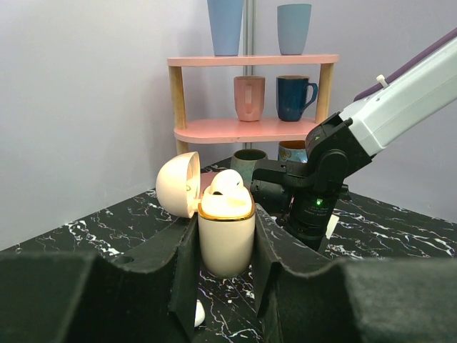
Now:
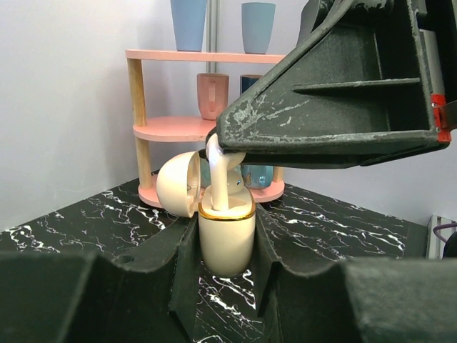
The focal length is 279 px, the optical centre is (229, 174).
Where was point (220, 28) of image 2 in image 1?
[256, 31]
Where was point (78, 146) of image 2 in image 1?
[125, 148]
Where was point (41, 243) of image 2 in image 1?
[94, 236]
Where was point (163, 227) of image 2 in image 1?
hidden
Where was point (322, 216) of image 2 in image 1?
[361, 217]
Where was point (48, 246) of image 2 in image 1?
[100, 240]
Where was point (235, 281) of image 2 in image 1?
hidden
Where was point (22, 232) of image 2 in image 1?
[78, 226]
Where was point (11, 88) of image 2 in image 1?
[70, 99]
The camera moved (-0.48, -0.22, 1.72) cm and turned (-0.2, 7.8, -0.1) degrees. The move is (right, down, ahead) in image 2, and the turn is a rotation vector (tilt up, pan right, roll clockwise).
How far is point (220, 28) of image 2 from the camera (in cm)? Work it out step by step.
In image 1: (256, 31)
Lens distortion: small
With the camera's turn undone = (256, 31) rotated by (0.2, -7.8, 0.1) degrees = (218, 30)
Parallax in x = 218 - 220 = -2 px, too small to triangulate
Depth ≈ 90.0 cm
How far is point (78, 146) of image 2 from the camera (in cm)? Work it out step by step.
In image 1: (125, 148)
Lens distortion: small
With the camera's turn undone = (125, 148) rotated by (0.2, -7.8, 0.1) degrees = (79, 145)
Parallax in x = 79 - 78 = 1 px, too small to triangulate
Depth ≈ 66.7 cm
